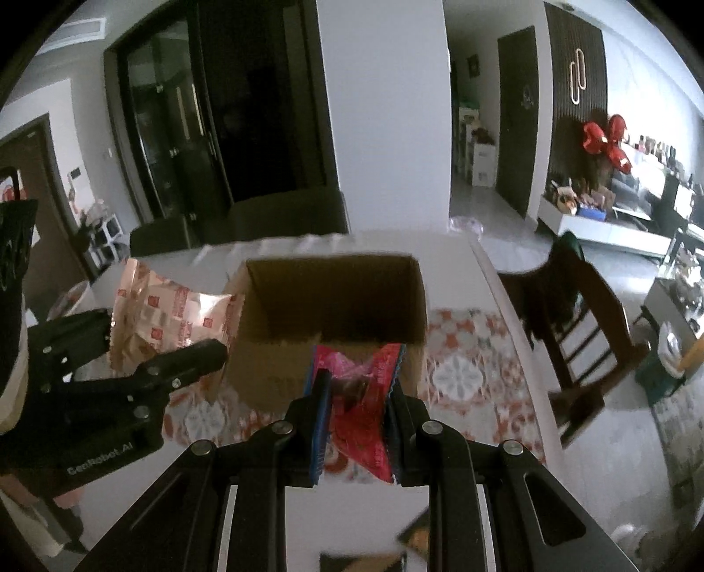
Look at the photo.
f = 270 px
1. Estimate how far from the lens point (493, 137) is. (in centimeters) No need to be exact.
It's about 267 cm away.
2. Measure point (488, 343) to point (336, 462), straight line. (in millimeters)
Roughly 286 mm.
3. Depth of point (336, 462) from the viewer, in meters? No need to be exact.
Approximately 0.28 m.
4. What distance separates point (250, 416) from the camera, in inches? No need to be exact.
13 in.
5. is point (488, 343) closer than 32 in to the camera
yes
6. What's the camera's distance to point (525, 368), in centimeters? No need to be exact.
Depth: 34 cm.
